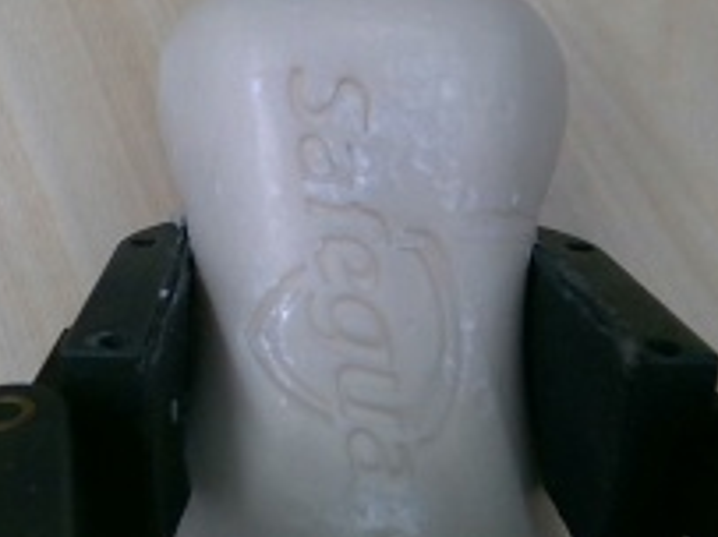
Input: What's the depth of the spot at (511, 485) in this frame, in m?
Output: approx. 0.081m
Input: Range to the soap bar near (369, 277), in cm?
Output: approx. 7.8cm
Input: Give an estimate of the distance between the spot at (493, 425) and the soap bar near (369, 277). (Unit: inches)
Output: approx. 0.8in
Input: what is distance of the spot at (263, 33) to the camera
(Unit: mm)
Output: approx. 77mm
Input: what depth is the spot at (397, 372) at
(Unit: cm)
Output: approx. 7.7cm
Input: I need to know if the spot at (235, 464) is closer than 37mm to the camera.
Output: no
